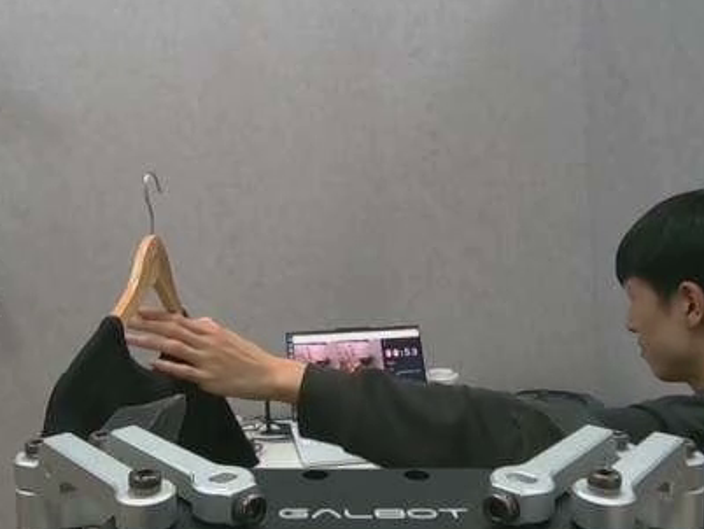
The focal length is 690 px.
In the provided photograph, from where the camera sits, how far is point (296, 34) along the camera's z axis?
1.922m

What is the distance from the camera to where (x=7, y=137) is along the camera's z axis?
1796 mm

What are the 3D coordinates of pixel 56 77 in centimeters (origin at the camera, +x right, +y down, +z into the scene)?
(-80.3, -50.9, 181.7)

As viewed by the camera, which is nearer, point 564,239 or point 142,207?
point 142,207

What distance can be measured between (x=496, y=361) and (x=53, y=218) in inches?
51.33

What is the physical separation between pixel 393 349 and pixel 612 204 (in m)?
0.744

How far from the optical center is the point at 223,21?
1.889m

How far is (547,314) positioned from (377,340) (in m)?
0.570

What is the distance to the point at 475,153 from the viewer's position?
200.6 cm

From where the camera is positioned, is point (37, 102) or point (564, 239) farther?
point (564, 239)

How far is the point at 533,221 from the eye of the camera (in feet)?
6.671

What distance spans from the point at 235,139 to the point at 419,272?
2.100 ft

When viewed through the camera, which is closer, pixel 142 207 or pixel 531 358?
pixel 142 207

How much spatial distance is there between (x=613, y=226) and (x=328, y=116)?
84.8cm

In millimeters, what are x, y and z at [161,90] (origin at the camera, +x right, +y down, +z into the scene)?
(-524, -482, 1862)

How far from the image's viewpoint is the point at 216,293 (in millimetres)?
1885

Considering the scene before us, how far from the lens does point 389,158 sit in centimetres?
196.5

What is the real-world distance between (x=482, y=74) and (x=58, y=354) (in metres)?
1.427

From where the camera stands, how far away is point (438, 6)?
78.27 inches

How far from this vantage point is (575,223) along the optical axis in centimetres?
205.4

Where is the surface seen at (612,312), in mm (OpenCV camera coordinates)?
(728, 134, 1969)
